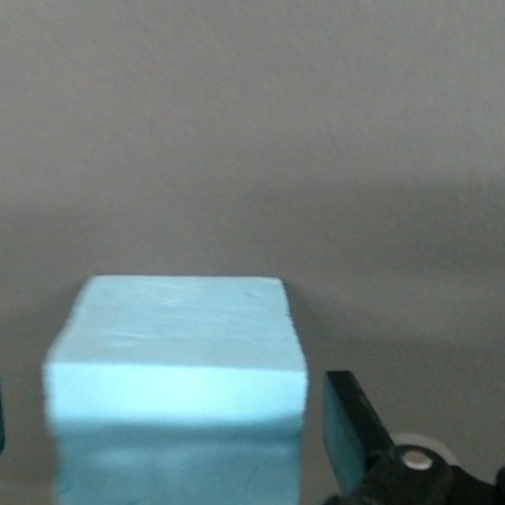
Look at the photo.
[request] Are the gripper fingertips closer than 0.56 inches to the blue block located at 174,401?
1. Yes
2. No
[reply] 2. No
